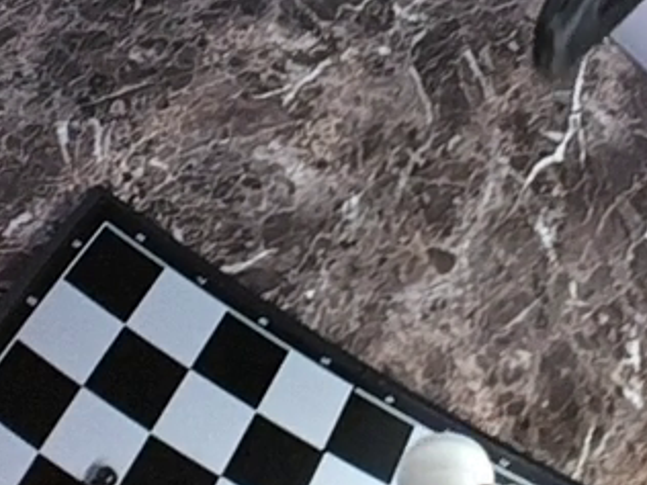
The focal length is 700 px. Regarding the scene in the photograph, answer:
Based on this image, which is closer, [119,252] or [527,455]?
[119,252]

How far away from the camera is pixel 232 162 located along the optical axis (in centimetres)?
35.0

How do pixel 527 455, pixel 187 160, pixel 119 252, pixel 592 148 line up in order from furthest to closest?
pixel 592 148 → pixel 187 160 → pixel 527 455 → pixel 119 252

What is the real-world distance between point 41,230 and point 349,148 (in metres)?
0.17

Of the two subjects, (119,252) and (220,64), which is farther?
(220,64)

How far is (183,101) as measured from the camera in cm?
35.4

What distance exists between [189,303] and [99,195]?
0.202ft

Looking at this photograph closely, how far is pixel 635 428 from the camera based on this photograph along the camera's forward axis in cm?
36.4

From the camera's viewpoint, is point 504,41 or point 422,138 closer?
point 422,138

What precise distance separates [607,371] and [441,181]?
146 millimetres

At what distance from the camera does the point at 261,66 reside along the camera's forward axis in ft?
1.25

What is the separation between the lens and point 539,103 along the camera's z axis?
1.498 feet

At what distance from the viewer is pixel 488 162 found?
0.41 m

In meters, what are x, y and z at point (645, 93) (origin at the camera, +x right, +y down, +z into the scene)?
(0.258, -0.117, 0.513)

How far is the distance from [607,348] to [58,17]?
35.8 cm

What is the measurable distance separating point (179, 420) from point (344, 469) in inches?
2.77

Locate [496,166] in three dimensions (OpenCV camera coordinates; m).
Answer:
(0.104, -0.045, 0.415)

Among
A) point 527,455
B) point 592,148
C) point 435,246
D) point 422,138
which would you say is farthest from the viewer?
point 592,148

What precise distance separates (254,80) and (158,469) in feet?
0.70

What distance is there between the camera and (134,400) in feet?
0.88

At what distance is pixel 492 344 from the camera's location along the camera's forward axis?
356 millimetres

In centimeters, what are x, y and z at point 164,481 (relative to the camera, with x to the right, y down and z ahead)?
(-6.2, 9.2, 25.7)

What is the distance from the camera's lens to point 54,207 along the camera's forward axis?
305mm
